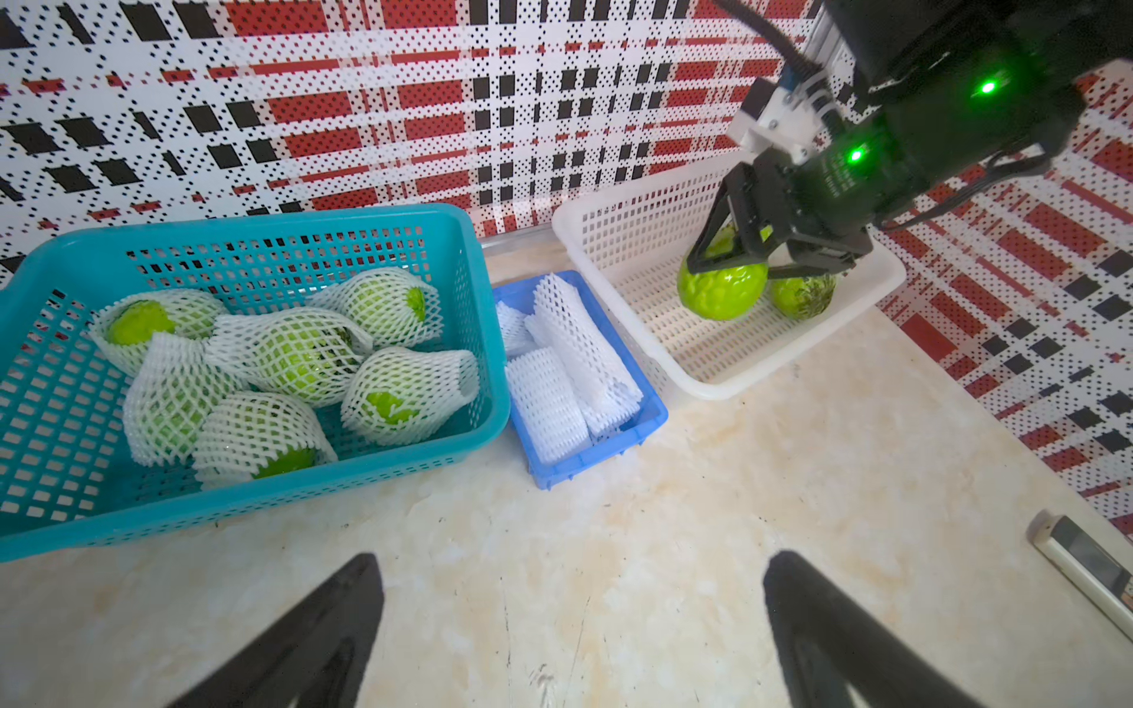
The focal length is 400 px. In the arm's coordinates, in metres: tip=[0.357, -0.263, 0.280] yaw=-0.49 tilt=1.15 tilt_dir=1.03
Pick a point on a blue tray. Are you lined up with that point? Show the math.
Blue tray: at (517, 296)
Spot straight below the gripper: (531, 655)
Error right in the image: about -0.038 m
Error up in the image: about 0.294 m
Image right, in the arm's axes = (cos(yaw), sin(yaw)) = (cos(-0.49), sin(-0.49)) = (0.882, -0.471)
Image up, in the arm's axes = (-sin(yaw), cos(yaw)) = (0.471, 0.882)
Move = error right * image right + error up * image up = -0.038 * (0.882, -0.471) + 0.294 * (0.471, 0.882) = (0.105, 0.277) m
New position = tip + move = (0.357, -0.263) + (0.105, 0.277) = (0.462, 0.014) m
Length of the move = sqrt(0.105^2 + 0.277^2) = 0.296 m
Lined up (within 0.02 m)? 0.296 >= 0.02, so no
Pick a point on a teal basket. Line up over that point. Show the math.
Teal basket: at (292, 249)
Spot straight below the gripper: (531, 655)
Error right in the image: about -0.258 m
Error up in the image: about 0.297 m
Image right, in the arm's axes = (cos(yaw), sin(yaw)) = (cos(-0.49), sin(-0.49)) = (0.882, -0.471)
Image up, in the arm's axes = (-sin(yaw), cos(yaw)) = (0.471, 0.882)
Move = error right * image right + error up * image up = -0.258 * (0.882, -0.471) + 0.297 * (0.471, 0.882) = (-0.088, 0.383) m
New position = tip + move = (0.357, -0.263) + (-0.088, 0.383) = (0.269, 0.120) m
Length of the move = sqrt((-0.088)^2 + 0.383^2) = 0.393 m
Lined up to begin with (within 0.02 m)? 0.393 >= 0.02, so no
